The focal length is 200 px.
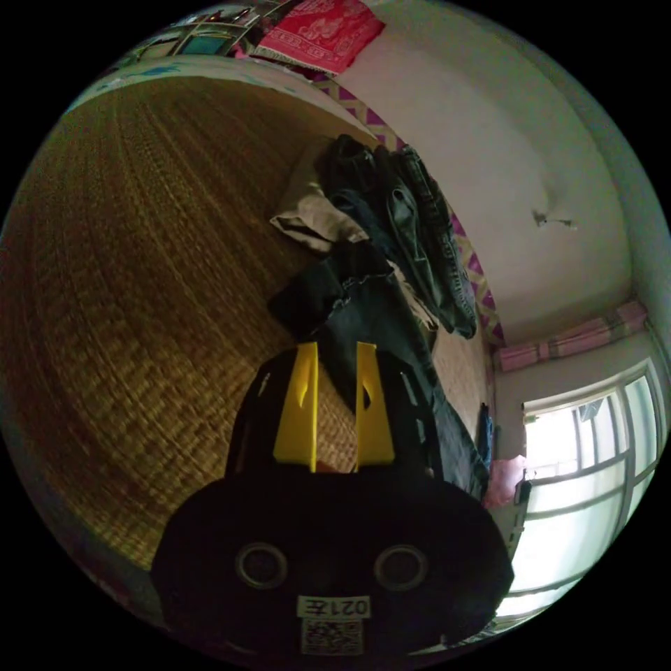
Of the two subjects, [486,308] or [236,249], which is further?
[486,308]

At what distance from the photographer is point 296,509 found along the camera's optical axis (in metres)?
0.042

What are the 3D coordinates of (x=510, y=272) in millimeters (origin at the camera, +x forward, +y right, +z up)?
(1483, 1746, 707)

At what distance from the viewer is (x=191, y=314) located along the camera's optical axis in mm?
133

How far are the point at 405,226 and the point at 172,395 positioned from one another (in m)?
0.338

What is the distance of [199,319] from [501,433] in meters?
2.278

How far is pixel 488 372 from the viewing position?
139.5 cm

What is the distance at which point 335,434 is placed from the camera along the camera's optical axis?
0.203 m

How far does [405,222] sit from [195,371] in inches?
12.34

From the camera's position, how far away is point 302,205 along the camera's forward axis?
0.189 meters

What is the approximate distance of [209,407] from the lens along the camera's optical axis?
0.128 m

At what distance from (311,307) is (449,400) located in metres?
0.511

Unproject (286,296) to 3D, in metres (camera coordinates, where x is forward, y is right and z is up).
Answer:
(0.186, -0.051, 0.044)

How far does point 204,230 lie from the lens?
0.497ft

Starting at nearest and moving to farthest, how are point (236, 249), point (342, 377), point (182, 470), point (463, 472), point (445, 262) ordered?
point (182, 470) < point (236, 249) < point (342, 377) < point (445, 262) < point (463, 472)

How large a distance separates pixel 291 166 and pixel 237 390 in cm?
37.4

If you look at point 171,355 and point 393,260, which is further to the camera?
point 393,260

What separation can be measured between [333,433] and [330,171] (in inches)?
13.77

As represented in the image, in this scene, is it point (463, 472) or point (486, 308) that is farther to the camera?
point (486, 308)

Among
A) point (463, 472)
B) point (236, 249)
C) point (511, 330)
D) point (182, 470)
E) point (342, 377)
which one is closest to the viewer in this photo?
point (182, 470)

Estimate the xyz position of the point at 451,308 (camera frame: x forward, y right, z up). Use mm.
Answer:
(378, 238, 71)

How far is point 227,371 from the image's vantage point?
5.72 inches

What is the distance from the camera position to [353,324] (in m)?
0.247
